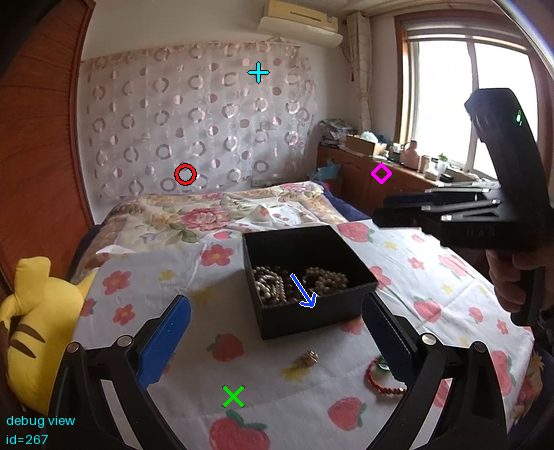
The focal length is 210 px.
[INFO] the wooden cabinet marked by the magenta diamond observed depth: 58.8 in
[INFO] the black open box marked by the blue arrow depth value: 7.4 in
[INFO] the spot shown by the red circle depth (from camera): 71.7 in
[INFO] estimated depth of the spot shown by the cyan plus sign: 61.7 in
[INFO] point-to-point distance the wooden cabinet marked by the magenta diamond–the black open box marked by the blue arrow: 64.0 in
